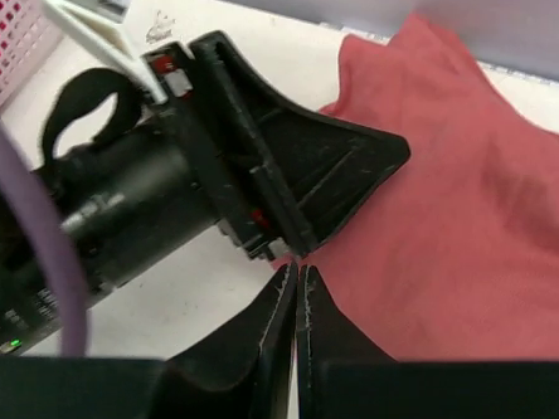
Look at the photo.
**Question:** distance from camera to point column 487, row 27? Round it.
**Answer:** 34 centimetres

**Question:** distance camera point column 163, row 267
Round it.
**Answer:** 37 centimetres

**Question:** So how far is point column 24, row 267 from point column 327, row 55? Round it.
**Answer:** 30 centimetres

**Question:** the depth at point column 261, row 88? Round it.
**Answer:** 19 centimetres

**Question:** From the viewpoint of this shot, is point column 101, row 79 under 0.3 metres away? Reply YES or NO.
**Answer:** YES

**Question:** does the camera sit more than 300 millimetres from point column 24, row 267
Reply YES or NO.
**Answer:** NO

